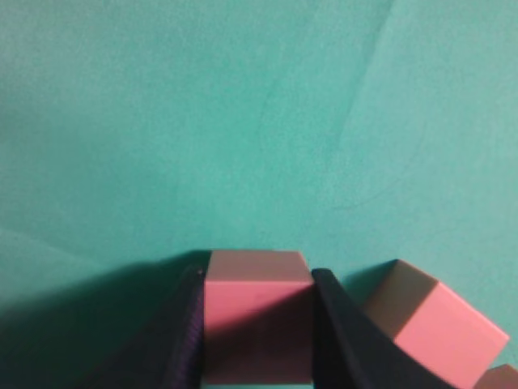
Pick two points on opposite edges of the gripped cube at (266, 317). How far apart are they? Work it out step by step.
Physical span ~ 2.9 cm
Endpoints: (205, 317), (312, 317)
Apparent span = 312 - 205 = 107 px
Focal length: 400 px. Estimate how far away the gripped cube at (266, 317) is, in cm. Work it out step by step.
Depth = focal length * physical span / apparent span = 400 * 2.9 / 107 = 10.8 cm
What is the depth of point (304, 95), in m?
0.148
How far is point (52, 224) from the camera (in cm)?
14.5
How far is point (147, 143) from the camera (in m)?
0.146
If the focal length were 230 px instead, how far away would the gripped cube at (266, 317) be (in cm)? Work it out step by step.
Depth = focal length * physical span / apparent span = 230 * 2.9 / 107 = 6.2 cm
